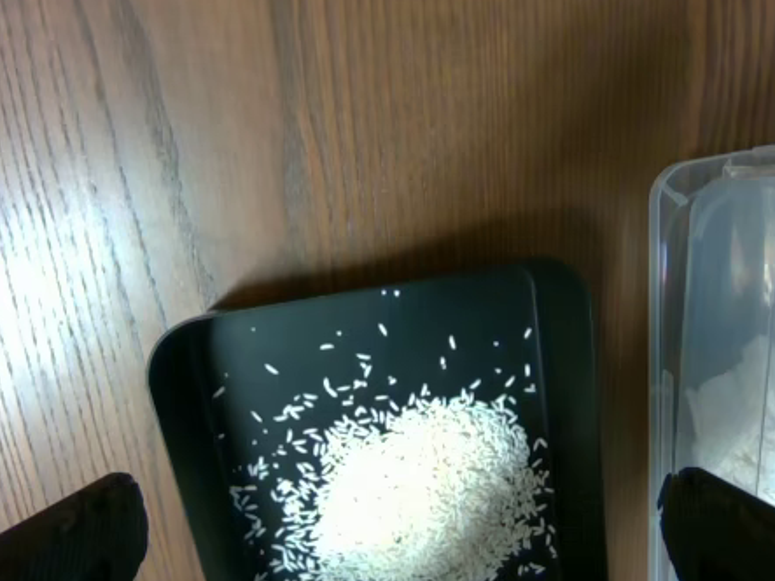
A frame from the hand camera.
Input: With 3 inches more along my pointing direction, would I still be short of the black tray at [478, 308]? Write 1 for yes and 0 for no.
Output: 1
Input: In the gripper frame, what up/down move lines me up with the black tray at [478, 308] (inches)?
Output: 2.2 inches down
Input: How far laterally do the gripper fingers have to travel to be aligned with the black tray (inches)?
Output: 1.5 inches to the right
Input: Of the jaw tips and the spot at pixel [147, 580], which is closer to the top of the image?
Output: the jaw tips
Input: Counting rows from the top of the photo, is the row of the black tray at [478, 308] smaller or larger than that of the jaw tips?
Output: smaller
